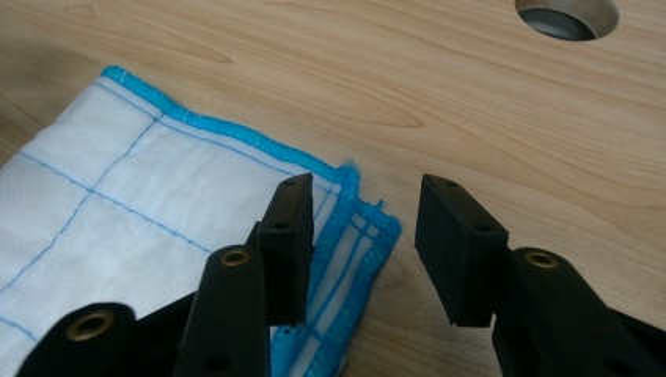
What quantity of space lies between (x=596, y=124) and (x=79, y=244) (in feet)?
0.68

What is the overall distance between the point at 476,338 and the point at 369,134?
8.5 cm

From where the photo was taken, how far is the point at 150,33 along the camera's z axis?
0.594ft

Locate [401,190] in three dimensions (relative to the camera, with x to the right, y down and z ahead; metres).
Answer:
(0.026, 0.001, 0.132)

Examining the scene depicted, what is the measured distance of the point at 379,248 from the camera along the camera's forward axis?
120 mm

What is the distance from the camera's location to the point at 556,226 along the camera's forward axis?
0.402 feet

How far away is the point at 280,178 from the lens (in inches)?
5.26

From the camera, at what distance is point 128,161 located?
0.448 ft

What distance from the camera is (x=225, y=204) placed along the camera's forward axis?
0.423 feet

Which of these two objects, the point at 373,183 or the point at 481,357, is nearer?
the point at 481,357

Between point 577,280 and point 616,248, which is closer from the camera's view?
point 577,280

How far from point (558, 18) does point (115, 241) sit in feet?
0.80

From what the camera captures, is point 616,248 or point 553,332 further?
point 616,248

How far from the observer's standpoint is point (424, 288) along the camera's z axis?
4.52 inches

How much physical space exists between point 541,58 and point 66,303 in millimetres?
214

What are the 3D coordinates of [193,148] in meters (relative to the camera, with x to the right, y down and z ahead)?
(-0.057, -0.016, 0.140)

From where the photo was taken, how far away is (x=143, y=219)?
0.13 m
